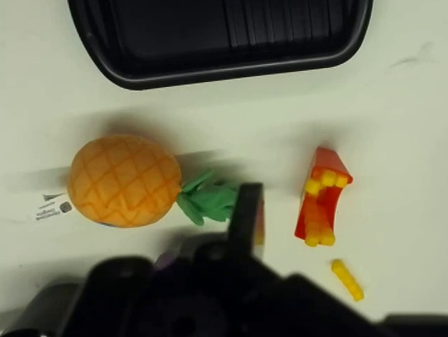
<question>Measure the width of the plush pineapple from the image. Use a full sentence.</question>
<answer>From the image, the width of the plush pineapple is estimated at 0.095 meters.</answer>
<question>What distance separates the plush pineapple from the camera? Use a full sentence.</question>
<answer>The camera is separated from the plush pineapple by 0.441 meters.</answer>
